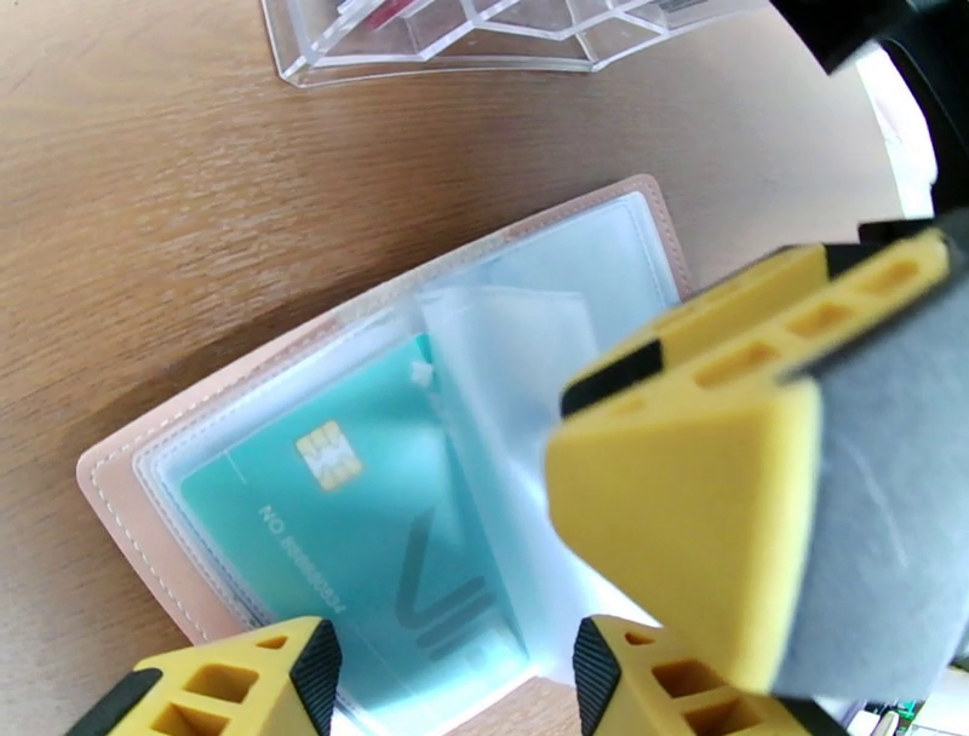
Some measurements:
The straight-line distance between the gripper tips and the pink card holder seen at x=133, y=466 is 7.2 cm.
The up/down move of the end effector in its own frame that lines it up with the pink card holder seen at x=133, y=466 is 3.4 cm up.
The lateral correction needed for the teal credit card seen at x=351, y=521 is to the left.
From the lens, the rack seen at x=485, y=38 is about 11.0 cm away.
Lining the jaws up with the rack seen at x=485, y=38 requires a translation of 0.4 cm right and 11.3 cm up.
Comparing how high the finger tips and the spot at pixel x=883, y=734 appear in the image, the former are higher.
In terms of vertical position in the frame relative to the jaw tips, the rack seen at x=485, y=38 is further up.
